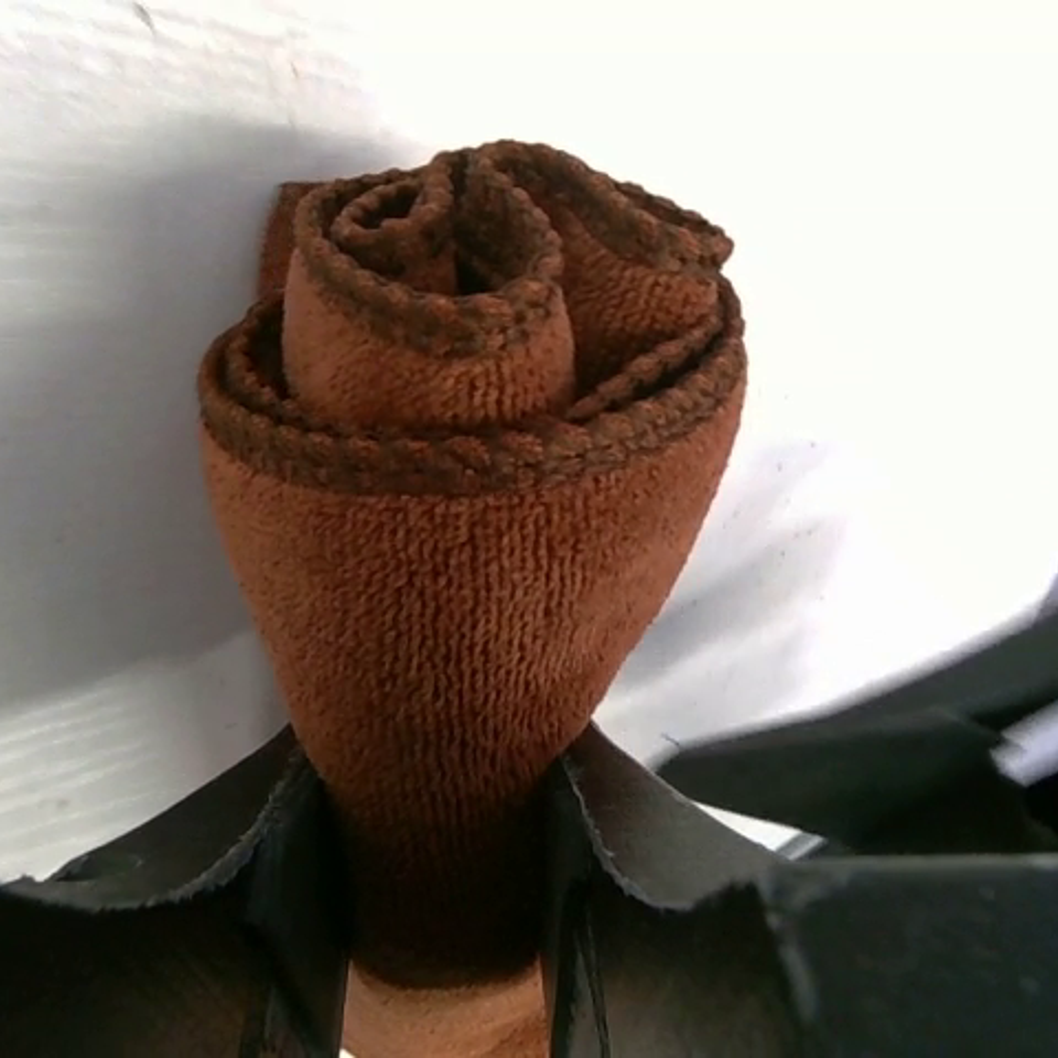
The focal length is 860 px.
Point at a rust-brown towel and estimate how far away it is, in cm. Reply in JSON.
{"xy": [472, 402], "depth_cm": 7.9}
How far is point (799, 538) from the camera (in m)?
0.30
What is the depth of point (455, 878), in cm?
10.1
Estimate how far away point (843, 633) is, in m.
0.37
